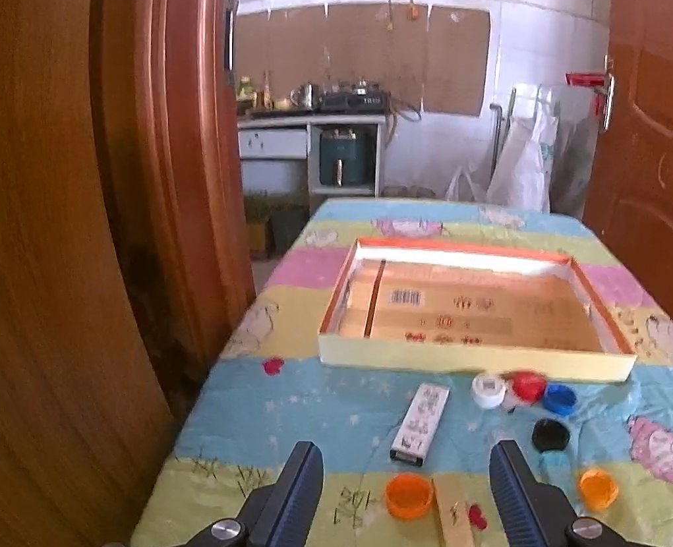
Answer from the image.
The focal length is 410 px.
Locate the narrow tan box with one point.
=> (457, 521)
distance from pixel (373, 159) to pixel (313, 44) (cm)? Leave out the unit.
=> 84.9
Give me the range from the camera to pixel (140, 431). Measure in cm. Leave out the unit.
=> 26.8
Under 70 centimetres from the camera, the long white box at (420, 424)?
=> yes
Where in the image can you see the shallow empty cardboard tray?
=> (472, 356)
